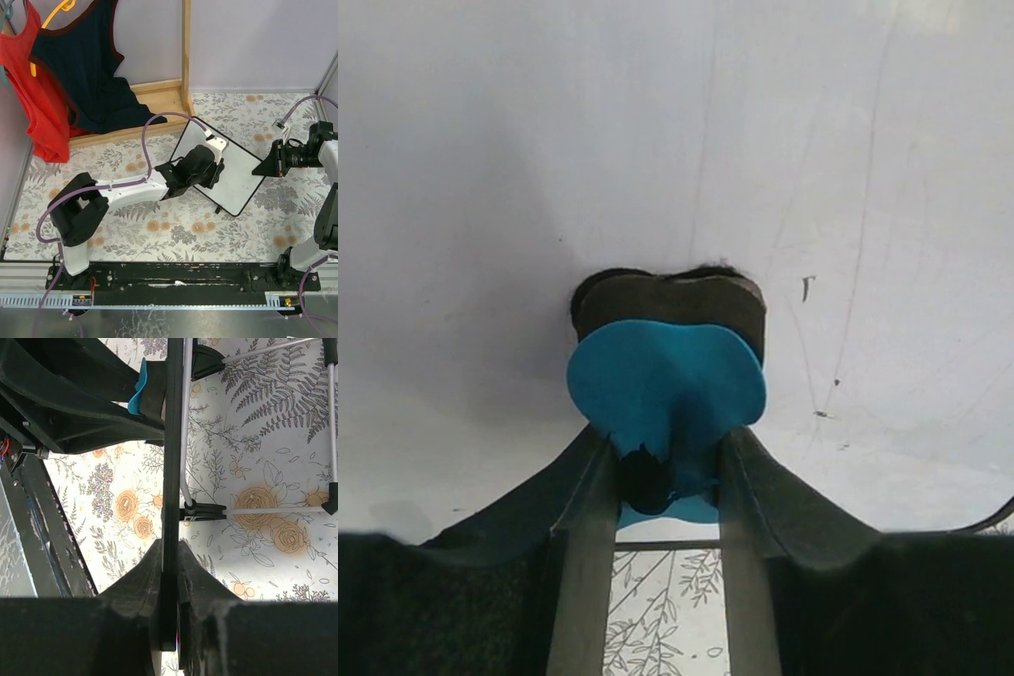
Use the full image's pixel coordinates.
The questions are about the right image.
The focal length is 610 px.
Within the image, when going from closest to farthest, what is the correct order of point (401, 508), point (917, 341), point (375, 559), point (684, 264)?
point (375, 559)
point (684, 264)
point (917, 341)
point (401, 508)

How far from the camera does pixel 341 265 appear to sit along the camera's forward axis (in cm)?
10.5

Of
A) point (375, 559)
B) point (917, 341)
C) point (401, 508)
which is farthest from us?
point (401, 508)

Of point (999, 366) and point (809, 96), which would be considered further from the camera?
point (999, 366)

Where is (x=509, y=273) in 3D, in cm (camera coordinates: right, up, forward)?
(-3.1, 1.2, 11.2)

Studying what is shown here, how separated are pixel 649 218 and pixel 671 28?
3.3 cm

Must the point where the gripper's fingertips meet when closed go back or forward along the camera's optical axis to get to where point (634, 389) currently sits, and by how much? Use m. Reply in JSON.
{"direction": "back", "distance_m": 0.037}

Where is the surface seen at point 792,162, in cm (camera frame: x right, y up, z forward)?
(2.0, 3.0, 10.3)

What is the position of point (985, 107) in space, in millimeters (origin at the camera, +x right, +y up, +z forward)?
(51, 38, 99)

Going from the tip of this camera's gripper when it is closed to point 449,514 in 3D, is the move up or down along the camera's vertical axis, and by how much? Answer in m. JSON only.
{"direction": "down", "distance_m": 0.028}

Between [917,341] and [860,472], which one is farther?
[860,472]

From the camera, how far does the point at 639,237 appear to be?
109mm

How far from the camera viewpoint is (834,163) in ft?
0.341

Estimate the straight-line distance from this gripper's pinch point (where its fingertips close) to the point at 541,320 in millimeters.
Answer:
45

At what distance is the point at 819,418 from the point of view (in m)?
0.158

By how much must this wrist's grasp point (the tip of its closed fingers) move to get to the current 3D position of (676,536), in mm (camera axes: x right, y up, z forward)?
(2, -47, 58)

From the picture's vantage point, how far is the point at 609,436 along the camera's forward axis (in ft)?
0.389

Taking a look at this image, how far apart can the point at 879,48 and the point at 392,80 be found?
70 millimetres

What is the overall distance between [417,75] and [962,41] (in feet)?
0.257

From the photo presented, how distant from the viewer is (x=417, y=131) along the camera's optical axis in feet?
0.292

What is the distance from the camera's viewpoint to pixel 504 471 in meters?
0.157

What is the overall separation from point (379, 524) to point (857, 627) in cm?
16.3

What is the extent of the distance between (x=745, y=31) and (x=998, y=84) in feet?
0.140

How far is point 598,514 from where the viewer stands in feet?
0.311

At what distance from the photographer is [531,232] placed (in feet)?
0.348

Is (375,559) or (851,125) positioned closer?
(375,559)
